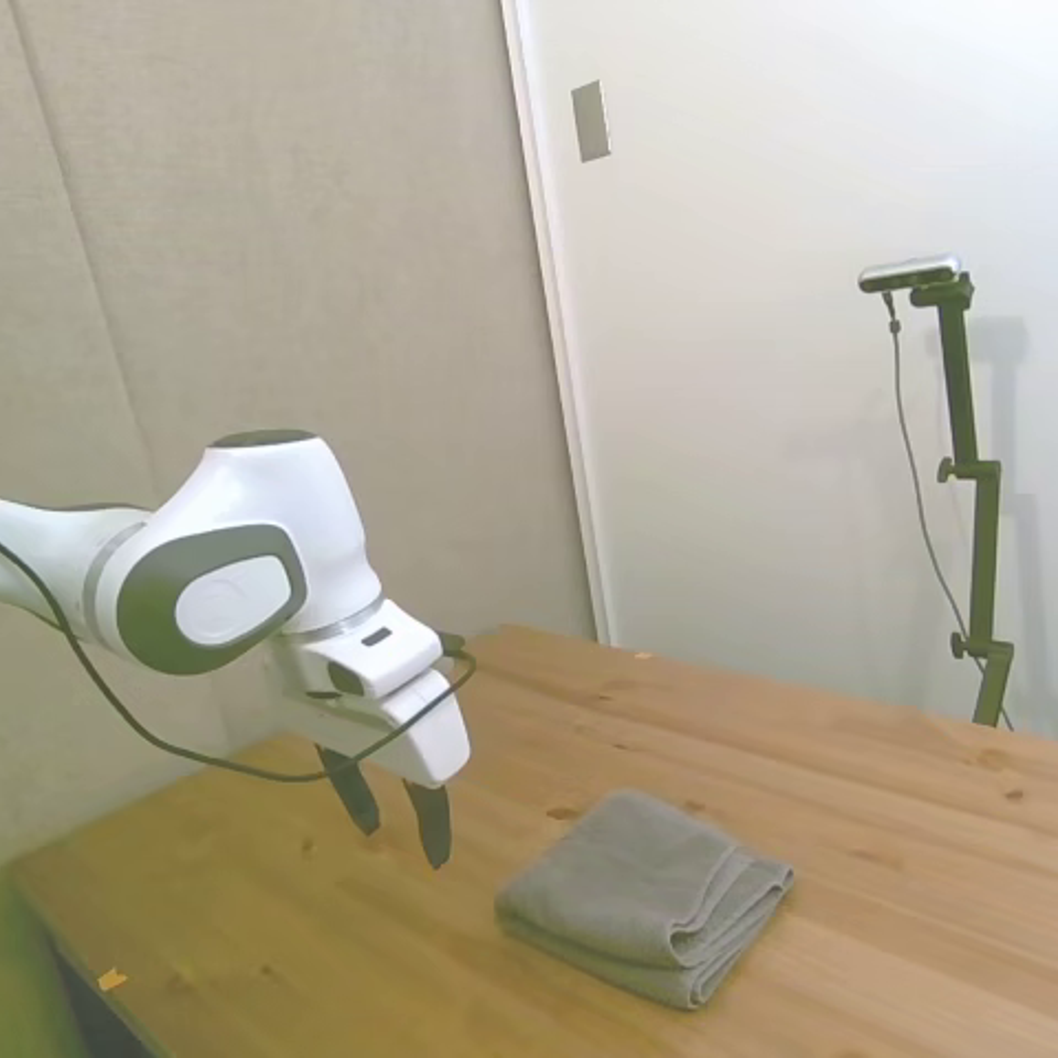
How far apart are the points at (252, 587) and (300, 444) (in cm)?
10.2
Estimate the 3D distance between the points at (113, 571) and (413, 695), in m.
0.197
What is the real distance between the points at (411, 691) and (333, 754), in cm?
15.2
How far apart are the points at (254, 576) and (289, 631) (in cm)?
8.1
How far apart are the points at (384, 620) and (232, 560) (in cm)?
12.8
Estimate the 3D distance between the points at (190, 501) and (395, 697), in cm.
18.0
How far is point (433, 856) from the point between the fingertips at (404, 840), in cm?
5.0
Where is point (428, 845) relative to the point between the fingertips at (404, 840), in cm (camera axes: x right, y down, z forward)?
3.1, -1.3, -4.6
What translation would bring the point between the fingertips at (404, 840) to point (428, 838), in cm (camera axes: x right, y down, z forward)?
3.1, -1.9, -4.8
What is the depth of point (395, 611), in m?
0.633
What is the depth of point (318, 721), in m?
0.673
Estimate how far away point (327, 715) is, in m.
0.660
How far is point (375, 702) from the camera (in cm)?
58.9
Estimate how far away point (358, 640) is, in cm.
60.1
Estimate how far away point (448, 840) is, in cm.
68.0
